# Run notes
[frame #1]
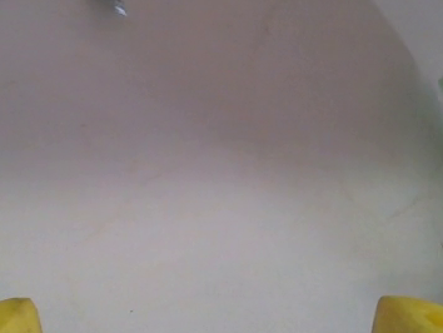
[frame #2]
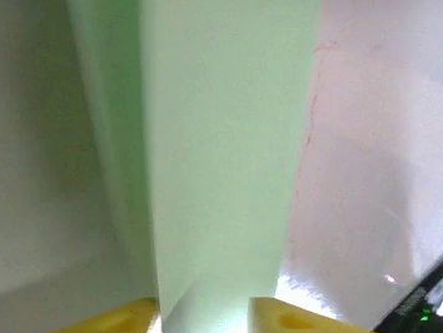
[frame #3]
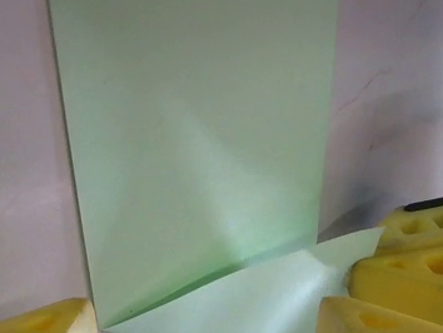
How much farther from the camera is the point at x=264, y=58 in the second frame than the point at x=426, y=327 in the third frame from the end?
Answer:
2.2 inches.
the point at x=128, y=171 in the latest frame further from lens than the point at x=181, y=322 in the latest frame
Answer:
No.
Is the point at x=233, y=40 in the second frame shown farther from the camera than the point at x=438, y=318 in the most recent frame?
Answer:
No.
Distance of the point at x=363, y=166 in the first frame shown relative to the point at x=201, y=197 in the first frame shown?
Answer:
4.8 inches.
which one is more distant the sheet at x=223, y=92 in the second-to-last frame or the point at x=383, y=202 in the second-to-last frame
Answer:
The point at x=383, y=202 in the second-to-last frame.
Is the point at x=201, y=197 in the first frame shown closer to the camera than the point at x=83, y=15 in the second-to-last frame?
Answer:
No.
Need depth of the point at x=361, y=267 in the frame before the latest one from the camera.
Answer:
11.4 inches.
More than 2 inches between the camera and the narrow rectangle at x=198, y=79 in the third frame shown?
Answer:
Yes.
